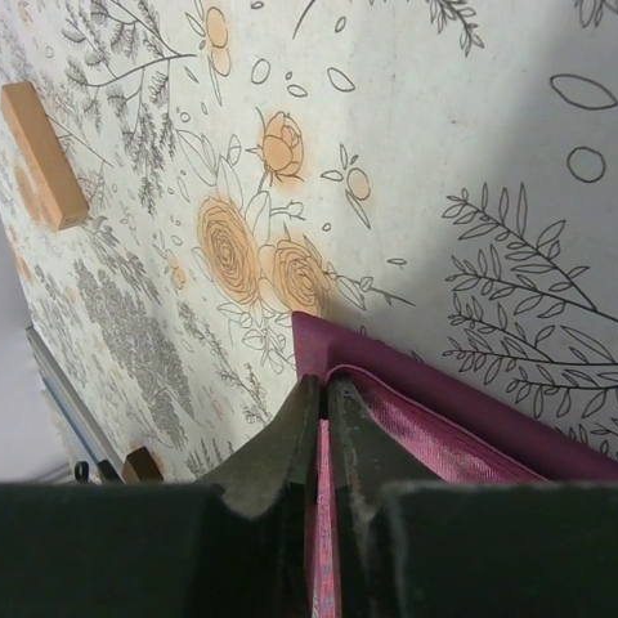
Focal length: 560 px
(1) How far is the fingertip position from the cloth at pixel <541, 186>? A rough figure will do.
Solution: Looks like 3 in.
